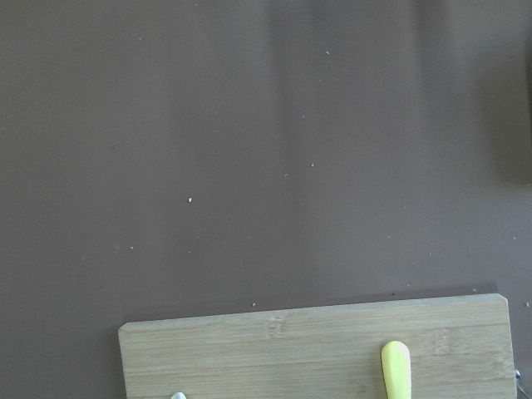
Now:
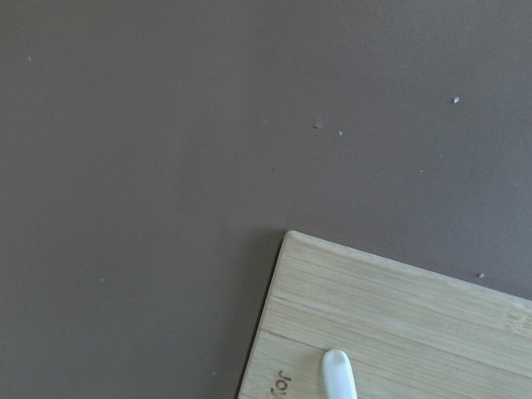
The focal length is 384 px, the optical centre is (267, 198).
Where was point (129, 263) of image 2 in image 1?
[40, 384]
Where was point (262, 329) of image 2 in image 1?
[128, 397]
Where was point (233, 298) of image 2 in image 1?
[112, 381]
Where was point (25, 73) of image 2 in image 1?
out of view
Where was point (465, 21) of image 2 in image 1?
[173, 149]
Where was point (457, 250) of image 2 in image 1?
[233, 294]
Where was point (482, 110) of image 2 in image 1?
[207, 199]
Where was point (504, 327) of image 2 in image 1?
[270, 336]
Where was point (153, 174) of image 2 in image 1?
[31, 319]
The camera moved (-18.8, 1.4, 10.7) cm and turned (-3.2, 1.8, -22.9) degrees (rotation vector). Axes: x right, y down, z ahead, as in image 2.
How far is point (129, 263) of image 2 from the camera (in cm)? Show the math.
Match in image 1: (40, 384)
Lens distortion: small
With the camera's turn undone = (40, 384) rotated by (3.2, -1.8, 22.9) degrees = (-23, 258)
Shift in x = -23 - 129 = -152 px
Pixels from centre = -23 - 267 = -290 px
Depth = (focal length · move right - pixels from centre · move ahead) / shift = (384 · (-18.8) - (-290) · 10.7) / (-152) = (-7219.2 - (-3103)) / (-152) = -4116.2 / (-152) = 27.1 cm
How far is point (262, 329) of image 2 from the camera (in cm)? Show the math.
Match in image 1: (128, 397)
Lens distortion: small
With the camera's turn undone = (128, 397) rotated by (3.2, -1.8, 22.9) degrees = (56, 303)
Shift in x = 56 - 262 = -206 px
Pixels from centre = 56 - 267 = -211 px
Depth = (focal length · move right - pixels from centre · move ahead) / shift = (384 · (-18.8) - (-211) · 10.7) / (-206) = (-7219.2 - (-2257.7)) / (-206) = -4961.5 / (-206) = 24.1 cm
